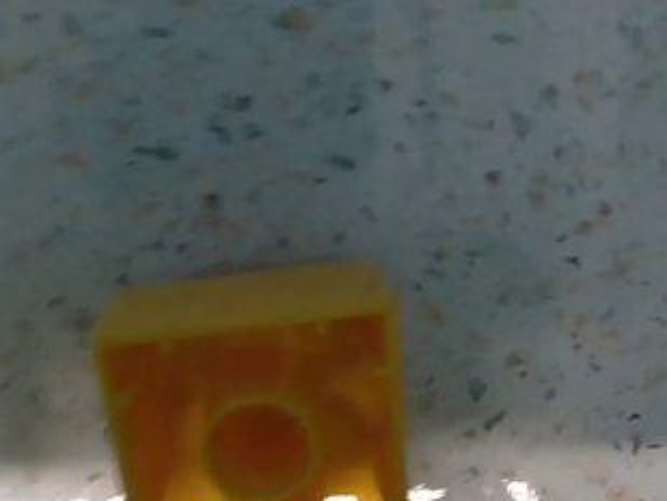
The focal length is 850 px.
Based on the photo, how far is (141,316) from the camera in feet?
0.307

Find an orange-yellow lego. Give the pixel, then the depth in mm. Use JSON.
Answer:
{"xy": [260, 484], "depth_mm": 92}

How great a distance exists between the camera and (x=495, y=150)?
107mm

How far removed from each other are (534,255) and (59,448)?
0.223 feet

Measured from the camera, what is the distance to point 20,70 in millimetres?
100

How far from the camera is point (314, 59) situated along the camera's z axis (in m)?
0.103

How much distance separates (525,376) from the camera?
4.50 inches

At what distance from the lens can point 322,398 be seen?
9.1cm

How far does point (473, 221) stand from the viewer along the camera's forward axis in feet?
0.358

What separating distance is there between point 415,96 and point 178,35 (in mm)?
29

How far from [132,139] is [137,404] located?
3.3 cm

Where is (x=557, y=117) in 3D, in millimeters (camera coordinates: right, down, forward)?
(27, -16, 107)

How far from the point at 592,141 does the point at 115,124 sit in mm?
59

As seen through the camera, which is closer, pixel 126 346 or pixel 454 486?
pixel 126 346

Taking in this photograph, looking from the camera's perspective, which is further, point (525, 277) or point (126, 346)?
point (525, 277)

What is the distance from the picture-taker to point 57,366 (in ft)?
0.355

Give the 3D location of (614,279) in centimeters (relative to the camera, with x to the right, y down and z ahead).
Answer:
(3.6, 0.4, 11.2)
